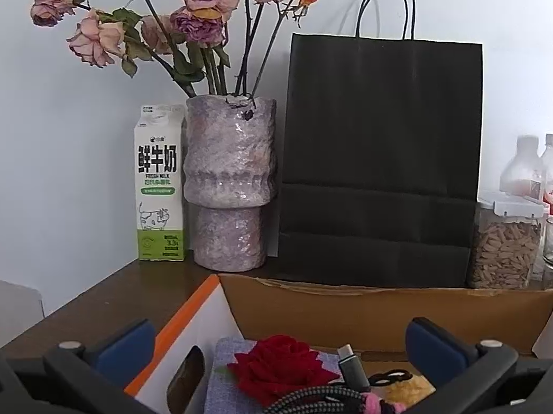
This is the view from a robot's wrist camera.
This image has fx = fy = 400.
Please tell me how long the milk carton is. 235 mm
Tell me the distance from the viewpoint to the milk carton. 578 mm
Which is closer to where the photo was taken from, the black paper bag or the red fabric rose? The red fabric rose
